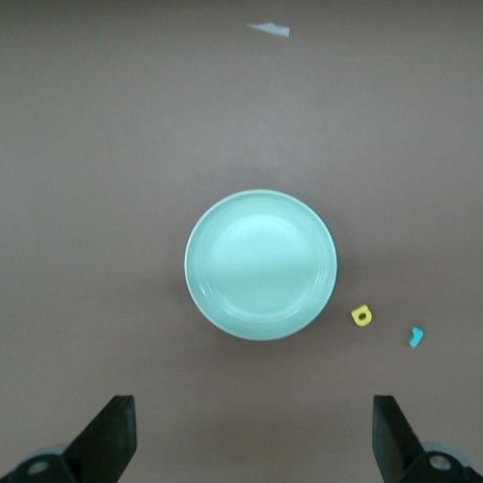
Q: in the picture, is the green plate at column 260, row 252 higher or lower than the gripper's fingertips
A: In the picture, the green plate at column 260, row 252 appears higher than the gripper's fingertips.
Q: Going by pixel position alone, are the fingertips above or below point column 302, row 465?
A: The fingertips appear above point column 302, row 465 in the camera image.
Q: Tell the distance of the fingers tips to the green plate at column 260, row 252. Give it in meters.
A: About 0.383 meters straight-line.
